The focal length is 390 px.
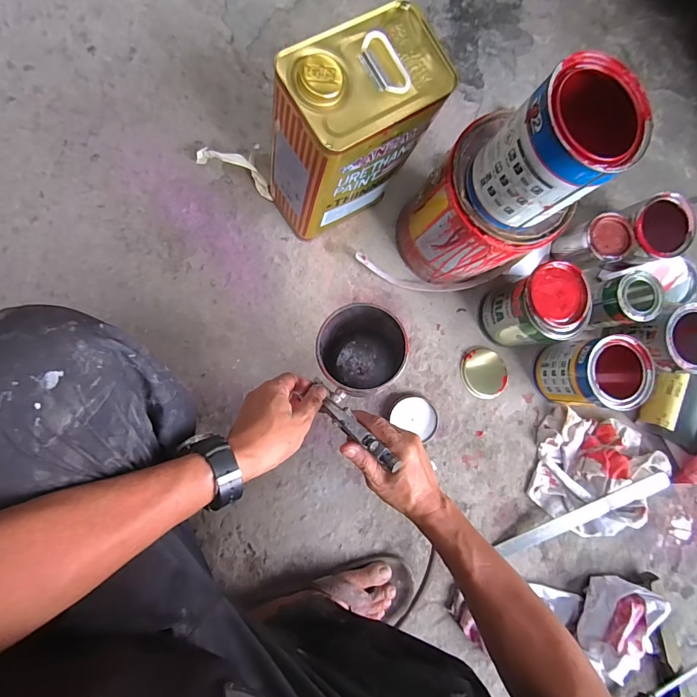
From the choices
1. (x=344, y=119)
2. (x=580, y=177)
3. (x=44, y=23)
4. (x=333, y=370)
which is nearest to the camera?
(x=580, y=177)

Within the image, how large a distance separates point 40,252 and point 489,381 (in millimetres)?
709

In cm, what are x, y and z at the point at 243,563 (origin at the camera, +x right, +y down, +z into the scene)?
(-16.0, 32.9, 59.8)

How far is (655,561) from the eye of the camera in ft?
2.146

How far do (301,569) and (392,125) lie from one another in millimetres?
610

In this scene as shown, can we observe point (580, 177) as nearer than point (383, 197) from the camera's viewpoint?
Yes

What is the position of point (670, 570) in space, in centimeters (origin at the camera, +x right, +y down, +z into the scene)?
(54.7, 37.7, 65.4)

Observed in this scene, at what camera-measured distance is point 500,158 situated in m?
0.376

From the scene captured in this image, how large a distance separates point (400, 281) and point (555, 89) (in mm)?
335

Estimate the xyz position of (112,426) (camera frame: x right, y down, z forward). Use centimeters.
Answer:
(-16.7, 5.5, 27.8)

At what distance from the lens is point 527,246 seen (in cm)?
45.0

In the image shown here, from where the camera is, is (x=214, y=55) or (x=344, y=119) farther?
(x=214, y=55)

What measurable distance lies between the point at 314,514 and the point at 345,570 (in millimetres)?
97

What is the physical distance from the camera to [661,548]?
0.659m

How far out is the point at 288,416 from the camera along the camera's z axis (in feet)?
1.236

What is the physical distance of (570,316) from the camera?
0.532 m

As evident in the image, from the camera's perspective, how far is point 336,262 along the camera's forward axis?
2.007 ft

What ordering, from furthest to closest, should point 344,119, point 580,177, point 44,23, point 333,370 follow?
point 44,23
point 333,370
point 344,119
point 580,177

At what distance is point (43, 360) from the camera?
24.2cm

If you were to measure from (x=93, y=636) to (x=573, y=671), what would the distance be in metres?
0.375

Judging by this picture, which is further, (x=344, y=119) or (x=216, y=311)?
(x=216, y=311)

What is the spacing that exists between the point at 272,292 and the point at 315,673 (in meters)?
0.462

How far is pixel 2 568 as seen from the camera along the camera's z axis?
218 mm
